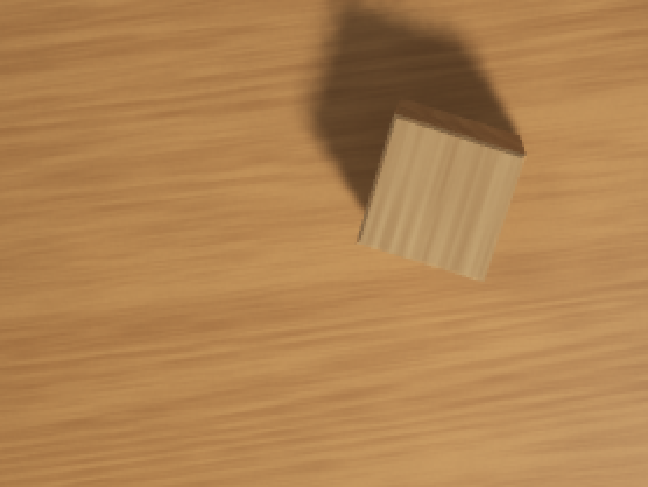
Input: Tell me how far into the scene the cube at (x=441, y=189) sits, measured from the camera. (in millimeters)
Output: 194 millimetres.
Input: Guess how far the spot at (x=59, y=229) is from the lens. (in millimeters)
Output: 226 millimetres.
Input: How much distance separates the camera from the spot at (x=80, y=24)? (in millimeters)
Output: 217 millimetres.
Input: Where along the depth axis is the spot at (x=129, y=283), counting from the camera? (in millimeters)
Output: 227 millimetres.
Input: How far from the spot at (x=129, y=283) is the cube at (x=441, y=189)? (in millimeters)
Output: 65 millimetres.
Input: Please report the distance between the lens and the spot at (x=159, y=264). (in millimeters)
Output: 225 millimetres.
